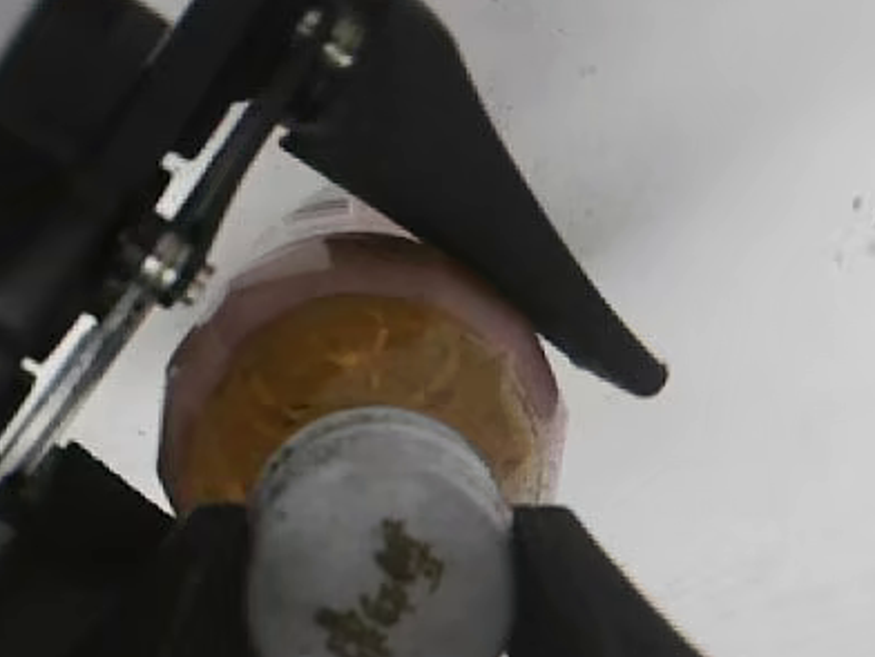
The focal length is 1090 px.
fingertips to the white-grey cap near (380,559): 1.5 cm
